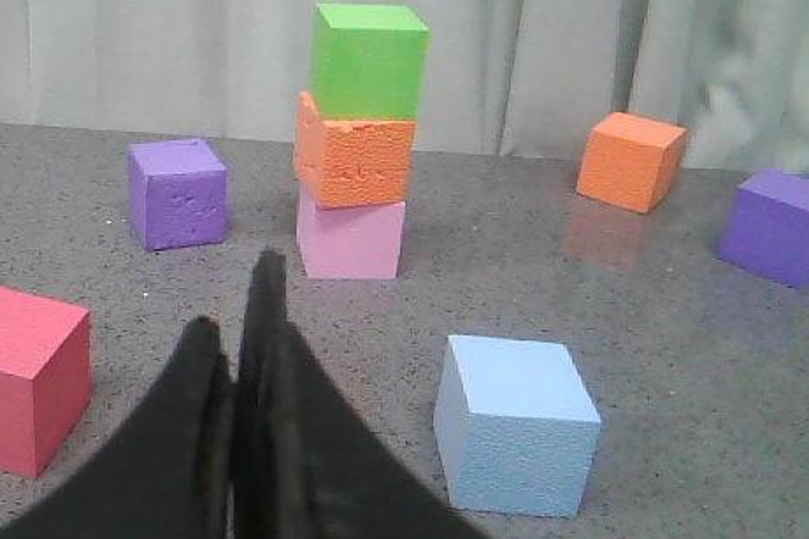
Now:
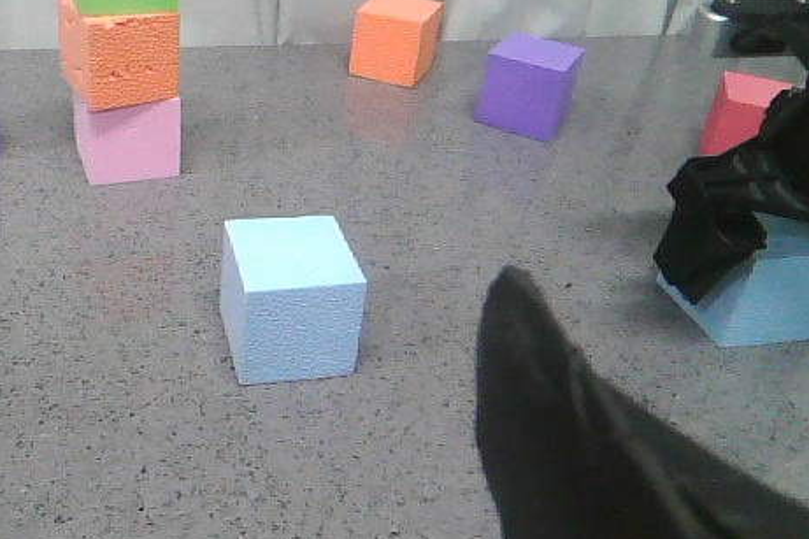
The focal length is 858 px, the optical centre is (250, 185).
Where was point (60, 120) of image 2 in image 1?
[282, 210]
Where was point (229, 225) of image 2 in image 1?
[453, 340]
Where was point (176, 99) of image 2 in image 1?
[401, 204]
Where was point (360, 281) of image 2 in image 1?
[594, 421]
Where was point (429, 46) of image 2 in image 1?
[667, 173]
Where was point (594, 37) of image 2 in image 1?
out of view
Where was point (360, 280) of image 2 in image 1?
[594, 419]
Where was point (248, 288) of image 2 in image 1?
[473, 409]
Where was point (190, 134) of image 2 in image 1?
[407, 238]
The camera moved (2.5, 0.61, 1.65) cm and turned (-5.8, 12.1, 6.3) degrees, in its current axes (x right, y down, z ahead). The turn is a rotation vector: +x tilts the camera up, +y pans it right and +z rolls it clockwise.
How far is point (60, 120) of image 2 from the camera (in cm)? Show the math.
Same point in image 1: (282, 210)
Lens distortion: small
Without the rotation = (282, 210) rotated by (5.8, -12.1, -6.3) degrees = (97, 129)
Shift in x = 97 − 60 = 37 px
Pixels from centre = 97 − 250 = -153 px
Depth = (focal length × move right − pixels from centre × move ahead) ÷ shift = (858 × 2.5 − (-153) × 1.65) ÷ 37 = (2145 − (-252.45)) ÷ 37 = 2397.45 ÷ 37 = 64.8 cm
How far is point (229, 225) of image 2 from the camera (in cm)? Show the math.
Same point in image 1: (453, 340)
Lens distortion: small
Without the rotation = (453, 340) rotated by (5.8, -12.1, -6.3) degrees = (277, 236)
Shift in x = 277 − 229 = 48 px
Pixels from centre = 277 − 250 = 27 px
Depth = (focal length × move right − pixels from centre × move ahead) ÷ shift = (858 × 2.5 − 27 × 1.65) ÷ 48 = (2145 − 44.55) ÷ 48 = 2100.45 ÷ 48 = 43.8 cm
